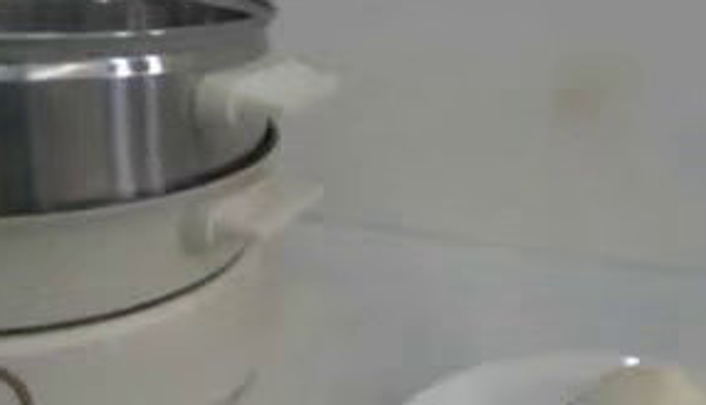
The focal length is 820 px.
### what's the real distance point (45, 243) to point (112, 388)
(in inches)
3.4 inches

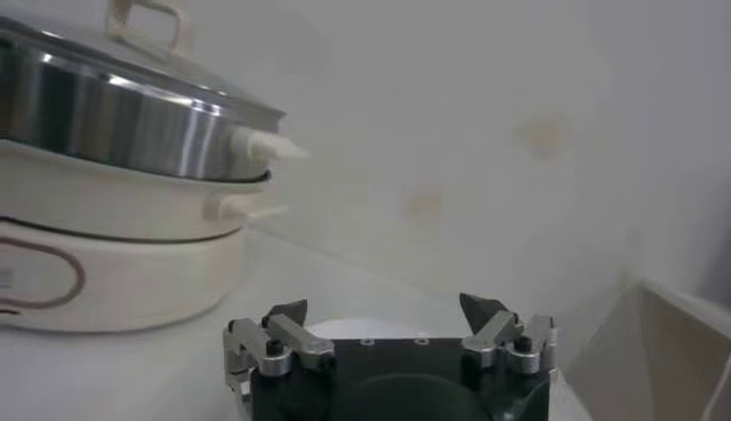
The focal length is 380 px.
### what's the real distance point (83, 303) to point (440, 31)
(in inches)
23.3 inches

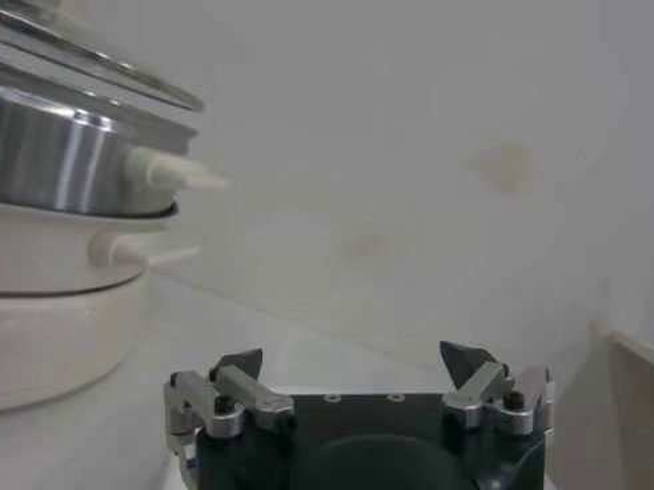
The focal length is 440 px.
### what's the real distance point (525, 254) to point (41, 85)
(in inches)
23.9 inches

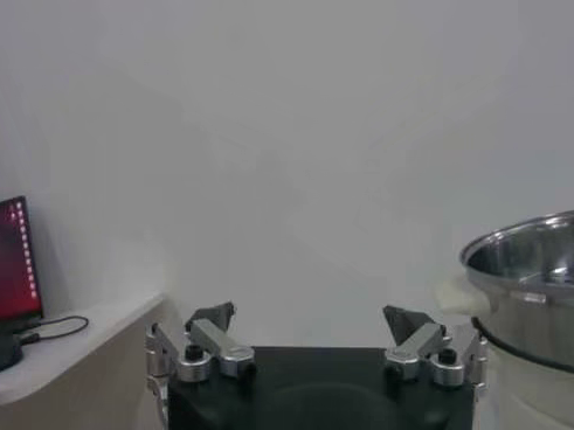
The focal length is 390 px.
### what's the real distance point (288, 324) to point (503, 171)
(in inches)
18.5 inches

